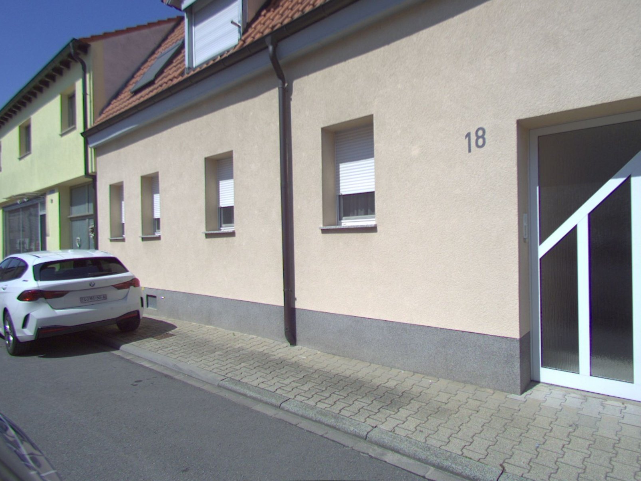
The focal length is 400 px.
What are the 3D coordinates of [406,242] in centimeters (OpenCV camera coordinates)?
(94, 2, 435)

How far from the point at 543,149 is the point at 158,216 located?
7.50 metres

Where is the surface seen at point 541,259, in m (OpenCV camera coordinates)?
(2.14, 0.18, 3.81)

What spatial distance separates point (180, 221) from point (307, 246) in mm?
3330

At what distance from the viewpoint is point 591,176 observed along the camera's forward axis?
139 inches

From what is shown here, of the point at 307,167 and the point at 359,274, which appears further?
the point at 307,167

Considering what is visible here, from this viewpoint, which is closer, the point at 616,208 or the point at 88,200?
the point at 616,208

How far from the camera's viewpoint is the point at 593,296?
351cm

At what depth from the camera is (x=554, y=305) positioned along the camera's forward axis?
11.9 feet

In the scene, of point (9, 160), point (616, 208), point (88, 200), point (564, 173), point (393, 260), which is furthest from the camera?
point (9, 160)

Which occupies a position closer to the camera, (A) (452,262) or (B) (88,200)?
(A) (452,262)

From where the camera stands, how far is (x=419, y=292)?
4.24 metres

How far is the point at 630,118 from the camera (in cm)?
333

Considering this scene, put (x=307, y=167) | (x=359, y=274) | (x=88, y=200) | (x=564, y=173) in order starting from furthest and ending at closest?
(x=88, y=200) > (x=307, y=167) > (x=359, y=274) > (x=564, y=173)

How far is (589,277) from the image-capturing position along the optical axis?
11.6 feet

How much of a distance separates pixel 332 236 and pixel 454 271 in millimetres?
1628

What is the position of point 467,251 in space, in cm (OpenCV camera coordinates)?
(145, 10, 391)

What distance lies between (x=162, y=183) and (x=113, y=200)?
283 cm

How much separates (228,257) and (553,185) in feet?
15.5

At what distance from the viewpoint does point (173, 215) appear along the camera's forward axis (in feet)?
25.3

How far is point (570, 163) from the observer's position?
3609mm

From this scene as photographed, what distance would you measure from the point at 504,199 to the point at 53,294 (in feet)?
19.4

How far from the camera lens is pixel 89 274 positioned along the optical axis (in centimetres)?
603
